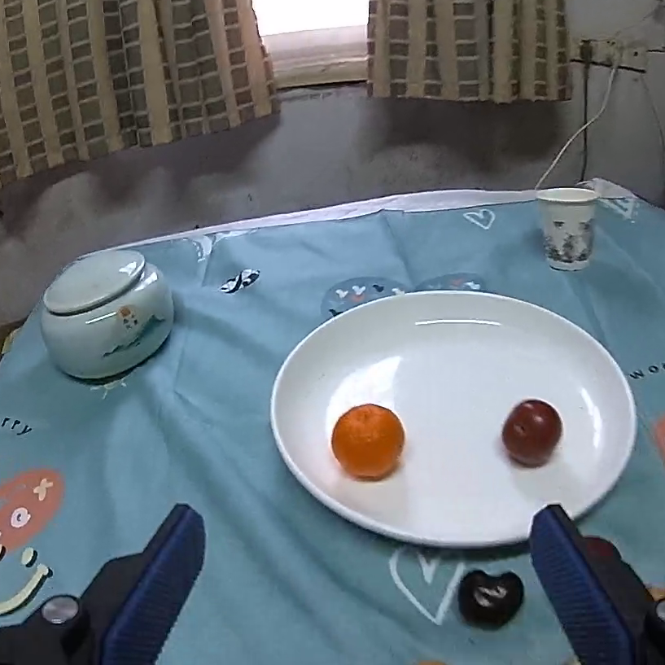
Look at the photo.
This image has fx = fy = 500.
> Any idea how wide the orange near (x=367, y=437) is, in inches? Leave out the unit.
1.8
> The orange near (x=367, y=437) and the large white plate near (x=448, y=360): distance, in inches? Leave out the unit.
5.3
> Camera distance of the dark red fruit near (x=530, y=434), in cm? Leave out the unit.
29.5
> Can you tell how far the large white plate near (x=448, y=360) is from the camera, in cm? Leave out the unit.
40.6
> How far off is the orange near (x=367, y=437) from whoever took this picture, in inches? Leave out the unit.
11.8
